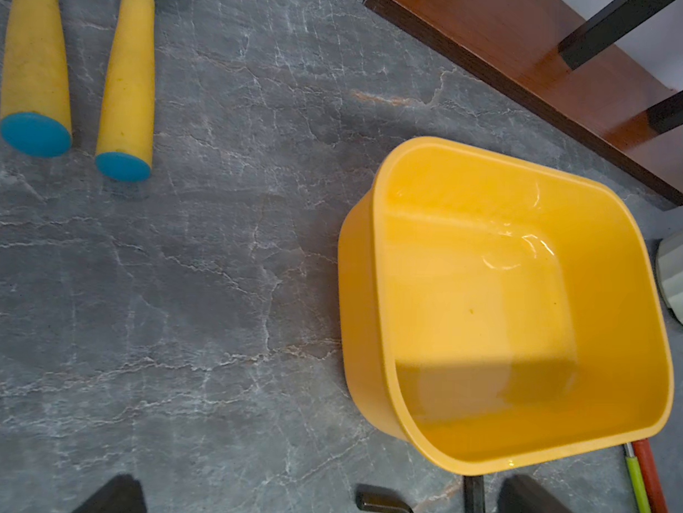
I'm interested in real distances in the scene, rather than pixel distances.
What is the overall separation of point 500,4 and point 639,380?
1.092 feet

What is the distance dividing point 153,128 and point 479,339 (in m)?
0.248

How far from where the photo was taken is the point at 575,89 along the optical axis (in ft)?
1.368

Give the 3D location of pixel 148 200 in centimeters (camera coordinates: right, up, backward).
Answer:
(-10.4, 2.8, -19.6)

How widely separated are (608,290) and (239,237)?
0.291 meters

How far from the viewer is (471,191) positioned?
269 millimetres

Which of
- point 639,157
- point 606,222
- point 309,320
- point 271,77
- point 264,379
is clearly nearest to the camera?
point 264,379

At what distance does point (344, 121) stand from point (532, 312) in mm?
206

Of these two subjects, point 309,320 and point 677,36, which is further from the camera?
point 677,36

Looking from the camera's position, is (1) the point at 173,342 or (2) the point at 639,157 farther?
(2) the point at 639,157

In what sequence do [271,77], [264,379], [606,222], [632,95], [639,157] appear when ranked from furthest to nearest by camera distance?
[632,95] → [639,157] → [606,222] → [271,77] → [264,379]

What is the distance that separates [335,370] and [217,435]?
76 millimetres

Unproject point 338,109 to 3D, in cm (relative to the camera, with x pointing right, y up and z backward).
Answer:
(-0.3, 9.7, -27.6)

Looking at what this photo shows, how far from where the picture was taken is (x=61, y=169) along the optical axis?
0.179m

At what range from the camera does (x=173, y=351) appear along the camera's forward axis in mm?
182

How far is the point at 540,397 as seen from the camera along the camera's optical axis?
0.959 ft

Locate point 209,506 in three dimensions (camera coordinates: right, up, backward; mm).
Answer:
(-65, -114, -171)

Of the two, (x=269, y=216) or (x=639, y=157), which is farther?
(x=639, y=157)

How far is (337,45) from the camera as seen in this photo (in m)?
0.291

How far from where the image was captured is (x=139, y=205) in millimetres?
193

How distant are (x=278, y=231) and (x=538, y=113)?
30.8 cm

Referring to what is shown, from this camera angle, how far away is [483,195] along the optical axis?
275mm

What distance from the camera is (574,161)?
0.413m
